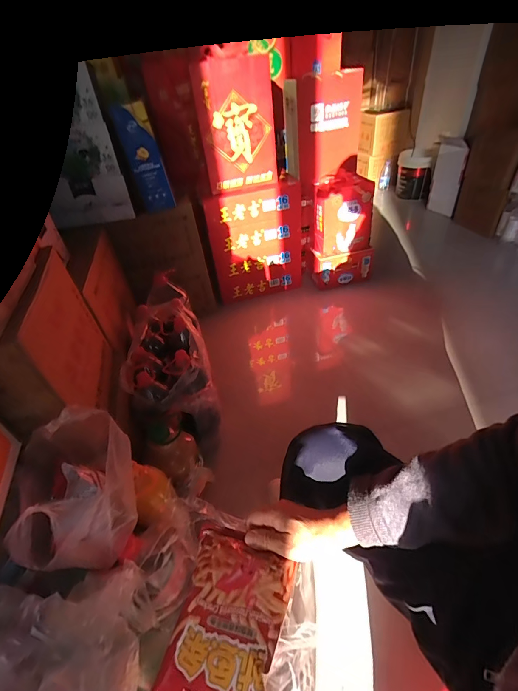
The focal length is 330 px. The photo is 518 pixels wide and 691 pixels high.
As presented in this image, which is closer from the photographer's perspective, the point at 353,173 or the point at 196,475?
the point at 196,475

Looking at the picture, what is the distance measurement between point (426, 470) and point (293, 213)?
1.30 meters

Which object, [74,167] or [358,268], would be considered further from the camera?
[358,268]

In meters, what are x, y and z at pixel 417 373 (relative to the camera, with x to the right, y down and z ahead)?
(0.536, 0.096, 1.118)

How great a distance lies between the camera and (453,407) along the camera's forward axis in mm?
1044

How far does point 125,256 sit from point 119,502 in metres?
0.95

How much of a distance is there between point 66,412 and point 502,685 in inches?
21.61

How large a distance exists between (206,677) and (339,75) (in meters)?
1.75

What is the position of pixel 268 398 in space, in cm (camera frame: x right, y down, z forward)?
(6.1, 35.9, 222.1)

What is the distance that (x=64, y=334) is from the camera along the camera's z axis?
0.64 meters

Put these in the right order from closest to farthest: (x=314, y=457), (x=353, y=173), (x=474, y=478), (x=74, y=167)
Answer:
(x=474, y=478), (x=314, y=457), (x=74, y=167), (x=353, y=173)

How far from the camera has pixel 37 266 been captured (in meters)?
0.62

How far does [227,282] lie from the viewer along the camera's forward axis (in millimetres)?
1554

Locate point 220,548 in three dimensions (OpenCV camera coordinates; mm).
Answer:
(-45, 238, 387)

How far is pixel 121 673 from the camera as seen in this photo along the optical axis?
366 millimetres

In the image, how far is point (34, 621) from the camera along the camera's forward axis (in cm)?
40.9

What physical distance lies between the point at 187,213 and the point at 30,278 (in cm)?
78.9

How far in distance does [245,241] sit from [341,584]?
1.22m

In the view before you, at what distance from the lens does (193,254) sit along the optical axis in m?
1.35

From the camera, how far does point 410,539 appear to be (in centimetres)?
34.2

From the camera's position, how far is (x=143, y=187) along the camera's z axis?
1143mm

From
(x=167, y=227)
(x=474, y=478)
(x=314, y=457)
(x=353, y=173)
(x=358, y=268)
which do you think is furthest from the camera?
(x=358, y=268)
